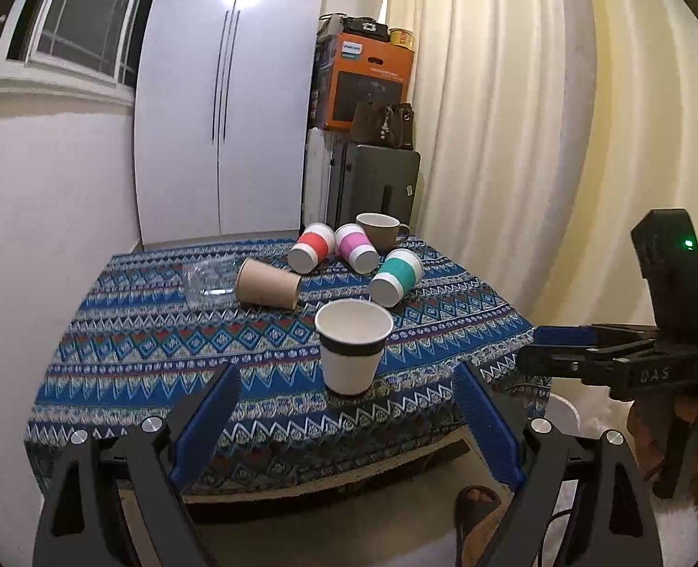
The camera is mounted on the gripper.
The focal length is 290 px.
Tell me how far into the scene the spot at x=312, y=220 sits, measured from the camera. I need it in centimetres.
It's roughly 167.3 centimetres from the lens.

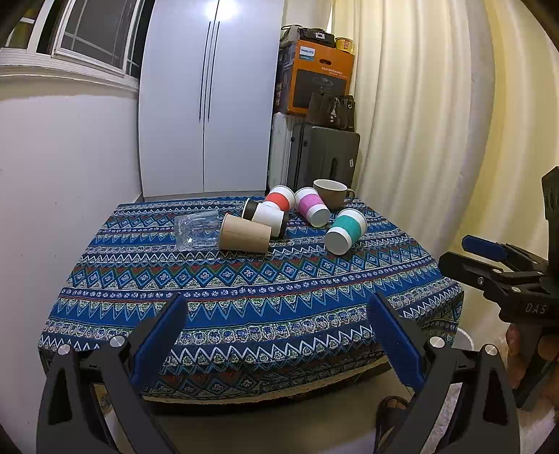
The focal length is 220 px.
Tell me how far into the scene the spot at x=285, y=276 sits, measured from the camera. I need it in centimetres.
It's roughly 36.4 centimetres from the lens.

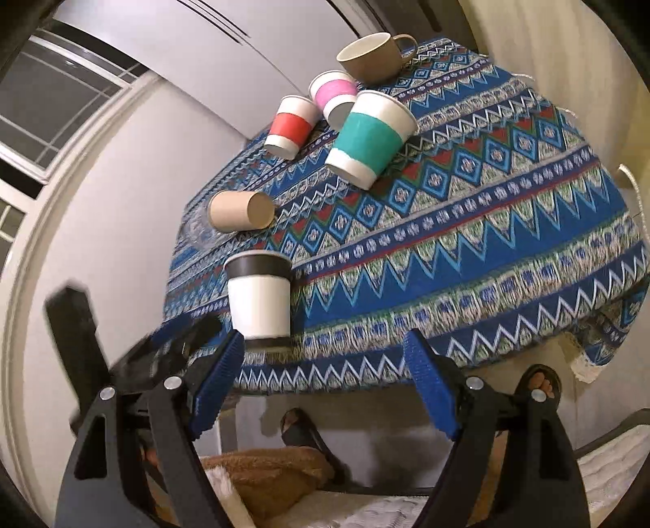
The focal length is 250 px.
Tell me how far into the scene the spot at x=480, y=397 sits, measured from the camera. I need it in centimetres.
It's roughly 6.3 centimetres from the lens.

